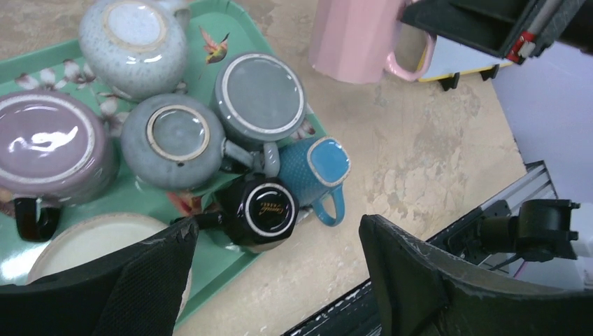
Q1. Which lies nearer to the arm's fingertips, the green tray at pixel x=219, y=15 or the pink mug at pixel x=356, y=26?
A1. The pink mug

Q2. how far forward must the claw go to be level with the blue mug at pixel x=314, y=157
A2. Roughly 0.136 metres

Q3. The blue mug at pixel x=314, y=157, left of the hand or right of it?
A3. Right

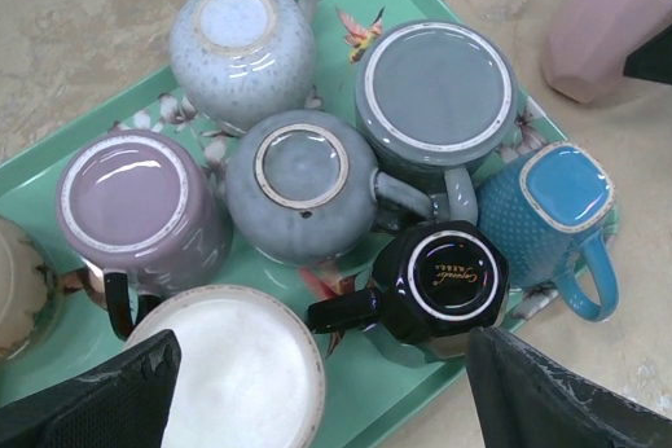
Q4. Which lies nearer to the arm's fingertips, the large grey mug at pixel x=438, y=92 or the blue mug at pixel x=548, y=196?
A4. The blue mug

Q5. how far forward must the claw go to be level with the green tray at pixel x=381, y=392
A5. Roughly 0.099 metres

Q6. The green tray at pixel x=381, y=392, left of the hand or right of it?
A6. Right

